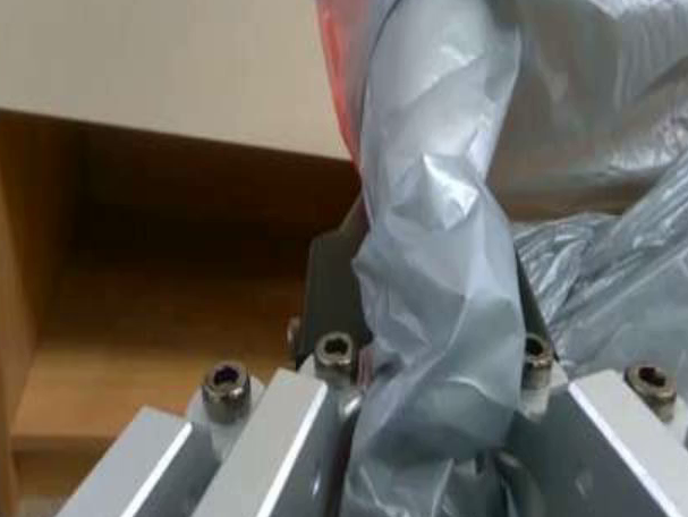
the point at [59, 248] camera distance: 53.3 centimeters
range the point at [10, 157] to the point at [59, 248]: 17.0 centimeters
range to the point at [118, 222]: 64.0 centimeters
depth reading for the point at [10, 157]: 37.6 centimeters
foreground pick, the point at [204, 33] vs the point at [614, 184]: the point at [614, 184]
the point at [107, 43] camera distance: 32.6 centimeters
spatial distance the point at [107, 43] to the point at [118, 222]: 34.2 centimeters
the point at [307, 210] depth from viewpoint: 72.8 centimeters
